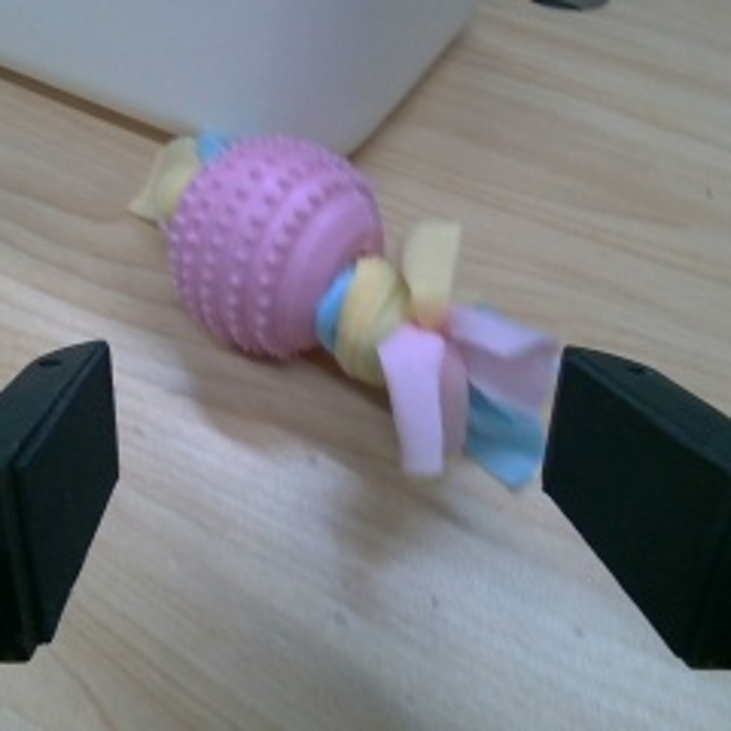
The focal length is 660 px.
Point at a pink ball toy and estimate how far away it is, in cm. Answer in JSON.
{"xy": [275, 223], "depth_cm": 15.1}
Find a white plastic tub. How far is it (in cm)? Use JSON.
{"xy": [236, 68], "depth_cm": 20.0}
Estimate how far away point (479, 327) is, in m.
0.14
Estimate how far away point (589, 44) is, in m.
0.30
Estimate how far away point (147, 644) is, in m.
0.15
